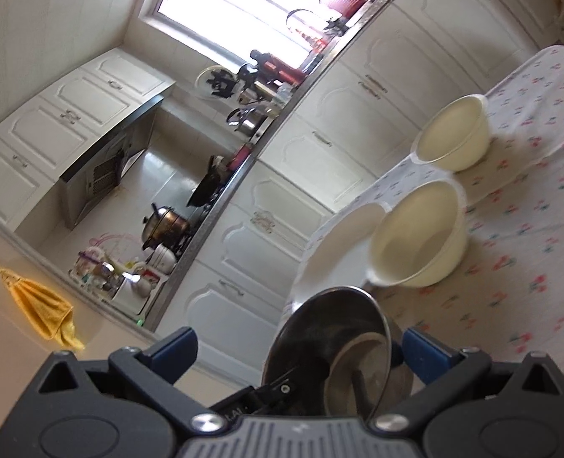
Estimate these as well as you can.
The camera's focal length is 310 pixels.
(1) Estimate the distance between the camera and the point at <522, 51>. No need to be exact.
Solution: 87 cm.
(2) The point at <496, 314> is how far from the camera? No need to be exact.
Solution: 17 cm.
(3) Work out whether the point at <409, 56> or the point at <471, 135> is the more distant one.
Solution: The point at <409, 56>.
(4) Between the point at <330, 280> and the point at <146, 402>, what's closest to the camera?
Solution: The point at <146, 402>.
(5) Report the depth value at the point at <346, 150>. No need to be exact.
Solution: 157 cm.
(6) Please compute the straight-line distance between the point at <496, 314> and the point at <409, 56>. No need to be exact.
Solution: 131 cm.
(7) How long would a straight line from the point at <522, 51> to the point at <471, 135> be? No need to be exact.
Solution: 124 cm.
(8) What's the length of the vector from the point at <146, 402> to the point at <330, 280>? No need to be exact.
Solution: 36 cm.
